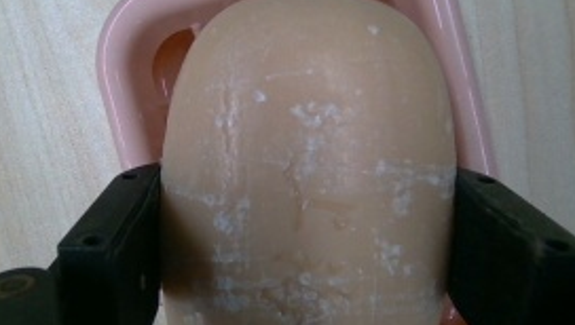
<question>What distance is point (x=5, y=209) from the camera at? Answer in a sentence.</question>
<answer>That's 5.6 inches.</answer>
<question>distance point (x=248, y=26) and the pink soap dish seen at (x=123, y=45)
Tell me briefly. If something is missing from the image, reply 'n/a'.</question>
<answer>About 1.6 inches apart.</answer>
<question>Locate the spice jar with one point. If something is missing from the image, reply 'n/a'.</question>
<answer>n/a</answer>
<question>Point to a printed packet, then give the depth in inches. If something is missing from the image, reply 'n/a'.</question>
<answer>n/a</answer>
